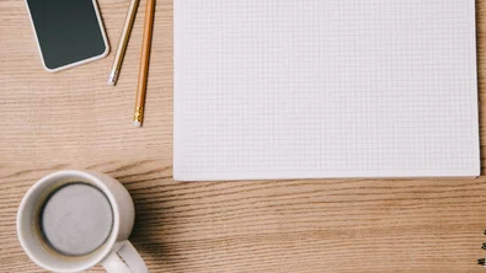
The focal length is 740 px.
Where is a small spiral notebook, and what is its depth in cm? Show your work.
Position in the image: (324, 65)
Endpoints: (174, 73), (474, 60)
Size in the image = √((474 − 174)² + (73 − 60)²) = 300 px
Real size ≈ 29.6 cm
Distance from the camera = focal length × real size / size in the image = 740 × 29.6 / 300 = 73.0 cm
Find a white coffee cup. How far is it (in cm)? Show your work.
Position in the image: (103, 253)
Endpoints: (22, 198), (148, 271)
Size in the image = √((148 − 22)² + (271 − 198)²) = 146 px
Real size ≈ 12.9 cm
Distance from the camera = focal length × real size / size in the image = 740 × 12.9 / 146 = 65.4 cm
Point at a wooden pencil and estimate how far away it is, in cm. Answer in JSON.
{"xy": [148, 35], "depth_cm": 73.5}
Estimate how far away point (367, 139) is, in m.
0.725
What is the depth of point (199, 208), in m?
0.736
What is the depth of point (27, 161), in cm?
73.8
